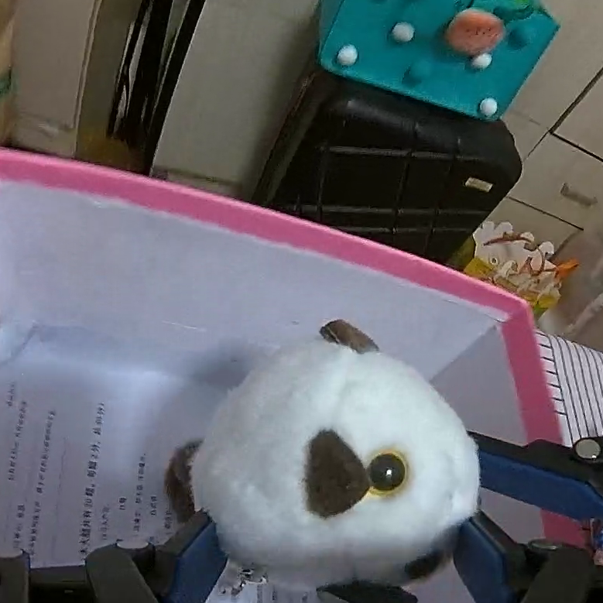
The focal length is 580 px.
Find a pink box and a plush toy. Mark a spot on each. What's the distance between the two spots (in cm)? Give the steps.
Pink box: pixel (87, 310), depth ≈ 21.1 cm
Plush toy: pixel (336, 467), depth ≈ 12.7 cm
Difference in the image plane ≈ 10.8 cm
Depth difference = 21.1 - 12.7 = 8.4 cm
Total distance = √(difference in the image plane² + depth difference²) = √(10.8² + 8.4²) = 13.7 cm
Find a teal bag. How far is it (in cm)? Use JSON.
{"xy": [417, 21], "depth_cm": 63.6}
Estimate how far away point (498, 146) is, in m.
0.812
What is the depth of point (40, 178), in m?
0.156
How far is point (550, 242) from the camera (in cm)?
125.0
